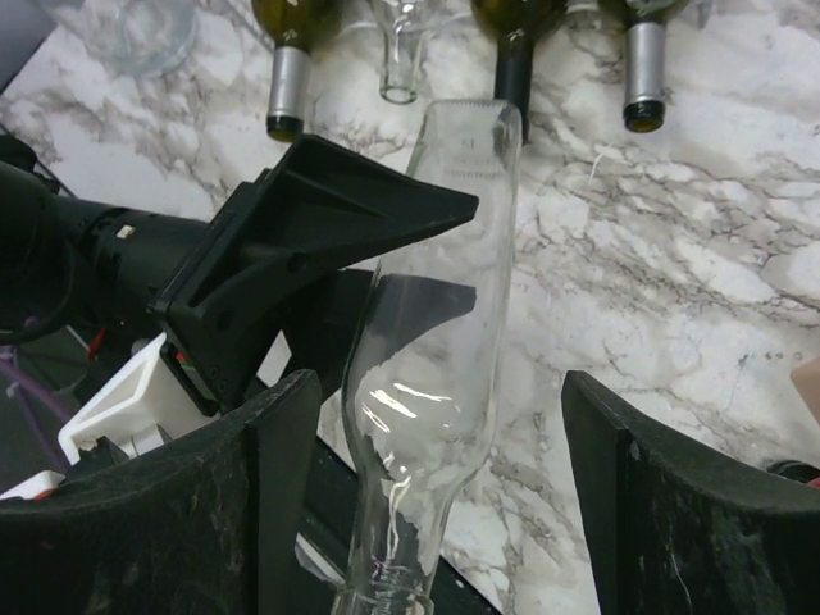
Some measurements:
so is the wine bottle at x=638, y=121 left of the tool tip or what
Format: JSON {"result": false}
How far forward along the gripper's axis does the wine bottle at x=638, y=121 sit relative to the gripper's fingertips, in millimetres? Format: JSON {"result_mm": 264}
